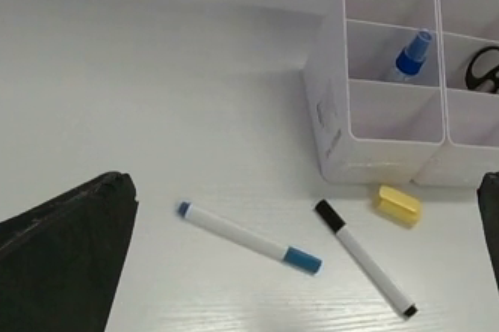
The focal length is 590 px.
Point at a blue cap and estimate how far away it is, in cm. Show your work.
Position in the image: (416, 51)
Opposite edges: (402, 72), (430, 31)
Apparent span = √((430 - 402)² + (72 - 31)²) = 50 px
Actual span ≈ 4.3 cm
Distance = focal length × actual span / apparent span = 590 × 4.3 / 50 = 50.7 cm
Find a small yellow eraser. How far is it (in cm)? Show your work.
Position in the image: (395, 204)
Opposite edges: (377, 194), (420, 216)
Apparent span = √((420 - 377)² + (216 - 194)²) = 48 px
Actual span ≈ 4.3 cm
Distance = focal length × actual span / apparent span = 590 × 4.3 / 48 = 52.9 cm
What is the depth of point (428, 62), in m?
0.539
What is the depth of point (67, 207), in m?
0.116
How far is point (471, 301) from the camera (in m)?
0.507
